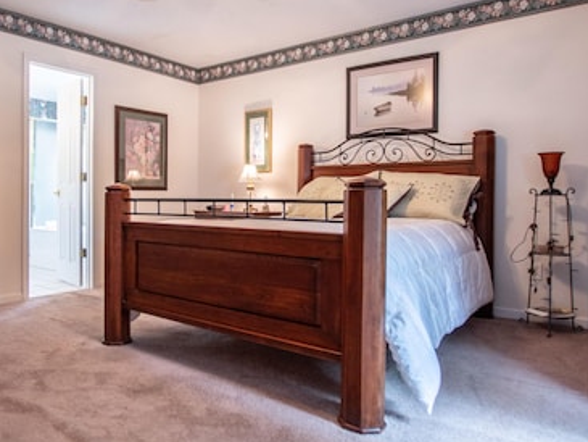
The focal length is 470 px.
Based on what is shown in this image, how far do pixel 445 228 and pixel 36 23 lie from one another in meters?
3.65

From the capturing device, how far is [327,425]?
184 centimetres

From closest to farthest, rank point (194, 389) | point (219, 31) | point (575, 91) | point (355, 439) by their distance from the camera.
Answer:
point (355, 439), point (194, 389), point (575, 91), point (219, 31)

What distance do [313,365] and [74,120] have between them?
3415 millimetres

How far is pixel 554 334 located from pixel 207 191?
3.62 metres

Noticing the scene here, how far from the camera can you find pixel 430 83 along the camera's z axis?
406 cm

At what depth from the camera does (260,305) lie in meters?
2.12

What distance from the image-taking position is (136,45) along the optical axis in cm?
454

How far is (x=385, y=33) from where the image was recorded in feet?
13.9

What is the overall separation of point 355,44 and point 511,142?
1.60 metres

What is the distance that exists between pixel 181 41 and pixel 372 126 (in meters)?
1.99

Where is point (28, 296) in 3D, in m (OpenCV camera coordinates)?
(-2.29, 0.65, 3.81)

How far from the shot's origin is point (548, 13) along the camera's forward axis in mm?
3608

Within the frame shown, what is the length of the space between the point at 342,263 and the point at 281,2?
2566 millimetres

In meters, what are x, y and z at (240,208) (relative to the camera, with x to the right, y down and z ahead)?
(-0.57, -0.13, 4.86)

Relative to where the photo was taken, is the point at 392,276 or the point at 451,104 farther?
the point at 451,104

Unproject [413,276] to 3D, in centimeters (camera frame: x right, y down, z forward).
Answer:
(51, 24, 218)

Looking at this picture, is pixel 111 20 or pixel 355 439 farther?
pixel 111 20

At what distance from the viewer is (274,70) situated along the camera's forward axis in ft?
16.1

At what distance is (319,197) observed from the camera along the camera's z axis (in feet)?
13.1

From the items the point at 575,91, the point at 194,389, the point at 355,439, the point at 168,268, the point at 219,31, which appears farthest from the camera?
the point at 219,31

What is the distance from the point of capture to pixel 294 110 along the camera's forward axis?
189 inches

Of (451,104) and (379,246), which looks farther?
(451,104)
